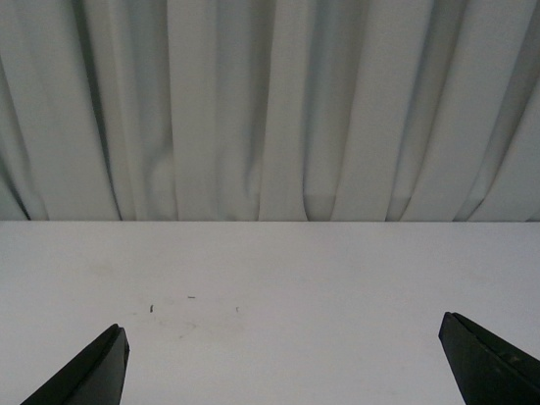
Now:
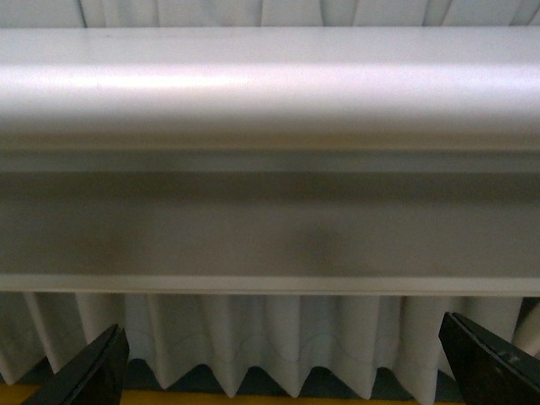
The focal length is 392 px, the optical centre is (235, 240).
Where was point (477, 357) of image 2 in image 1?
on the gripper
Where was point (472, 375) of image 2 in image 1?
on the gripper
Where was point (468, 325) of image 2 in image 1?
on the gripper
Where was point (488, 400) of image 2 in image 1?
on the gripper
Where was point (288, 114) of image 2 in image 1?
moved
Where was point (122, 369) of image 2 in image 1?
on the gripper
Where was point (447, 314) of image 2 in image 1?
on the gripper
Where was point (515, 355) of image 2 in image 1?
on the gripper
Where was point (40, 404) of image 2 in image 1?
on the gripper
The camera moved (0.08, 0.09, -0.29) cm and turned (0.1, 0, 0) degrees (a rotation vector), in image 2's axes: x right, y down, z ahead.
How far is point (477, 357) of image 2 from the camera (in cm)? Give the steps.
Same point in image 1: it moves with the camera, so can't triangulate
Estimated depth ~ 8.4 cm
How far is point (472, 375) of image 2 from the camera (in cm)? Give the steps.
Same point in image 1: it moves with the camera, so can't triangulate
Estimated depth ~ 8.7 cm
